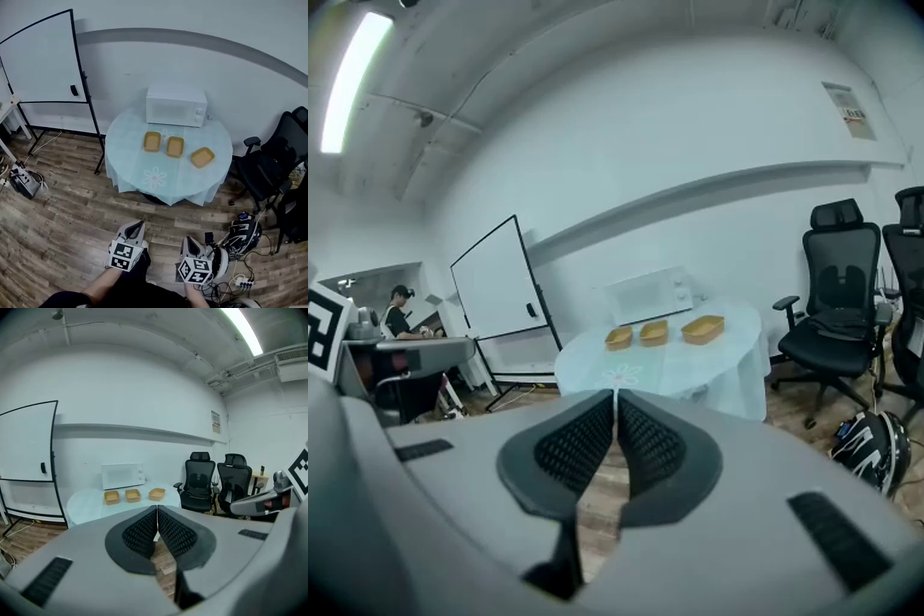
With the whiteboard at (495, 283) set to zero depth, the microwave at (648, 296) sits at -46 centimetres.
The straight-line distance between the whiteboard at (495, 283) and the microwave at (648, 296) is 134 centimetres.
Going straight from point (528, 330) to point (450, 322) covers 204 centimetres.
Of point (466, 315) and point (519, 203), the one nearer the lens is point (519, 203).
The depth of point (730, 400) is 44 centimetres.
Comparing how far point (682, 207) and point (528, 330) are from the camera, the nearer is point (682, 207).
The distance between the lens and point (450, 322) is 227 centimetres.
